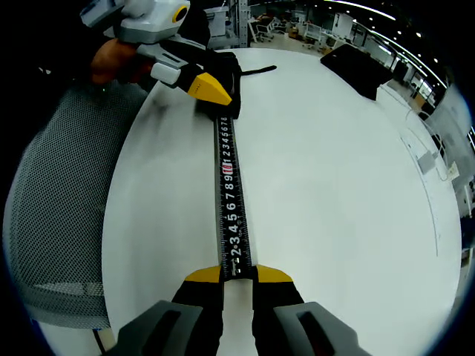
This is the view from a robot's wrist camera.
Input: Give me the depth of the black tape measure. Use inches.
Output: 4.2 inches, roughly.
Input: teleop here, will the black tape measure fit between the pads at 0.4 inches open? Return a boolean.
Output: false
